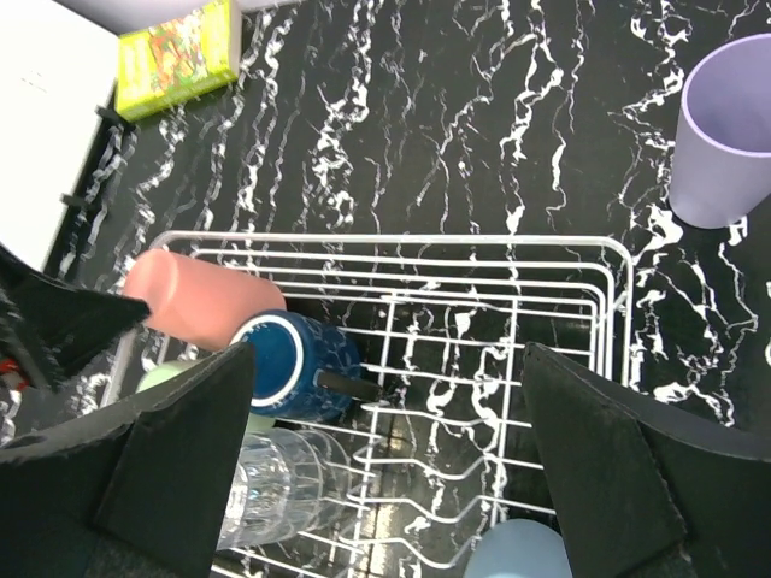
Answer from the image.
Should the pink cup near <199, 301> go left or right, in this view, to end up in line with the gripper? Right.
Moving left or right — which one takes the gripper away from the dark blue cup near <309, 379>? Right.
Will moving the gripper forward by 2 in undershoot the dark blue cup near <309, 379> at the fingertips? (Y/N) Y.
